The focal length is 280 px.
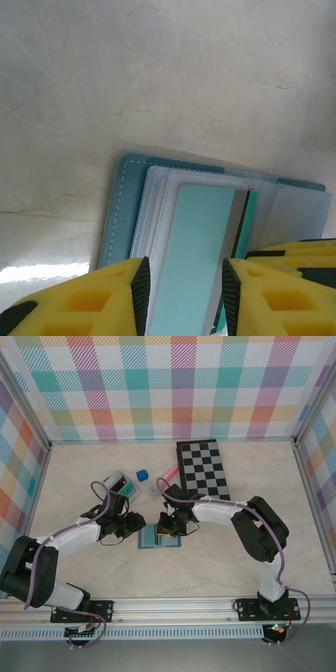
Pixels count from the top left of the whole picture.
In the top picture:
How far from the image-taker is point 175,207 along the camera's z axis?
0.12 meters

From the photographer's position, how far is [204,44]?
0.12m

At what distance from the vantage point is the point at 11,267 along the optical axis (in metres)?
0.10

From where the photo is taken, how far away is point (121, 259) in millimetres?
118

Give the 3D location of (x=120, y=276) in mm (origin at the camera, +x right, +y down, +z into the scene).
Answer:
(-13, 30, 76)

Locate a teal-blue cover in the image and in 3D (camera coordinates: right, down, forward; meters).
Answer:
(113, 210), at (-0.023, 0.018, 0.115)

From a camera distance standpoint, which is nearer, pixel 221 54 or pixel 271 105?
pixel 221 54

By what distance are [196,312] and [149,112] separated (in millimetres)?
106

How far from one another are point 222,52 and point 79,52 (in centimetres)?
6.7

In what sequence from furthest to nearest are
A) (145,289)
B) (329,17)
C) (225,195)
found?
(329,17) > (225,195) > (145,289)

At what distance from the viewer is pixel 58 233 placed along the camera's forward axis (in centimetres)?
11.1

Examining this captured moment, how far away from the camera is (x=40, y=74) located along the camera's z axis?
0.10 m

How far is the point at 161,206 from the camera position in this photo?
119mm

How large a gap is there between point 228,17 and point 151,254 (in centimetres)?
11.6

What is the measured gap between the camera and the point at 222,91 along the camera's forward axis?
0.447 feet

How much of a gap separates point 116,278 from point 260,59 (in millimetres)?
129

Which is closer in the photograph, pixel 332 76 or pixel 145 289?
pixel 145 289

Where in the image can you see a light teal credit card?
[199, 239]

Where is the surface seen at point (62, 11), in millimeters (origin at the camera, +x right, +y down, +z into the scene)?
(-36, -54, 95)
